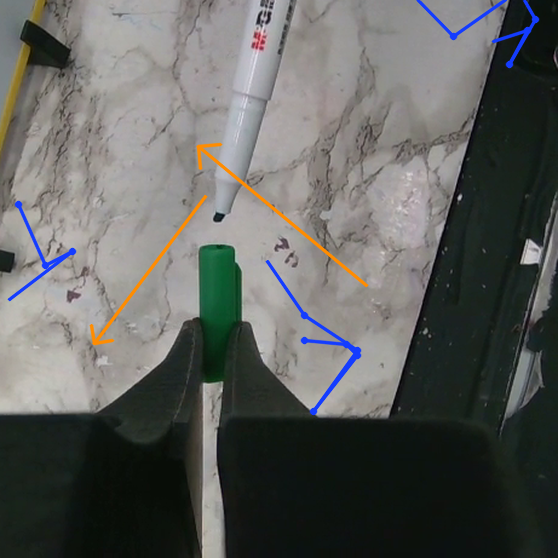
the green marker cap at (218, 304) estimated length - 4.0 cm
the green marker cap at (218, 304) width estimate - 1.2 cm
